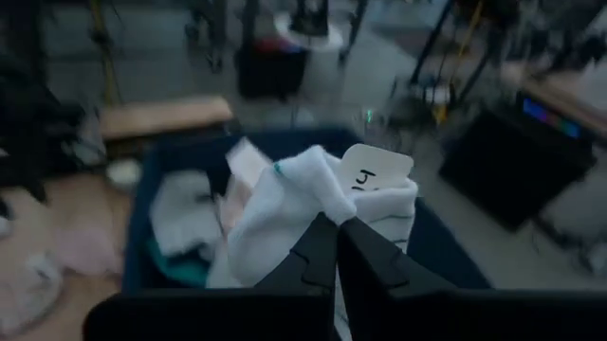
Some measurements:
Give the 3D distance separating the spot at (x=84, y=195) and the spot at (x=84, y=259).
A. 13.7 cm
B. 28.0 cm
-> A.
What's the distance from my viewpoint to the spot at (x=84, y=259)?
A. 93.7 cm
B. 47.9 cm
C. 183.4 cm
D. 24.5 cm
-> B.
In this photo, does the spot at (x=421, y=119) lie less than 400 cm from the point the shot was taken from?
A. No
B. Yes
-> B.
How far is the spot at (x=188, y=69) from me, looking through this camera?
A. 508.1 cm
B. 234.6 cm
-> B.
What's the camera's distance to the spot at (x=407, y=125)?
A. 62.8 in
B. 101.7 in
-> B.
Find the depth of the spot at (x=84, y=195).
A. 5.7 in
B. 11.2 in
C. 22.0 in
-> C.
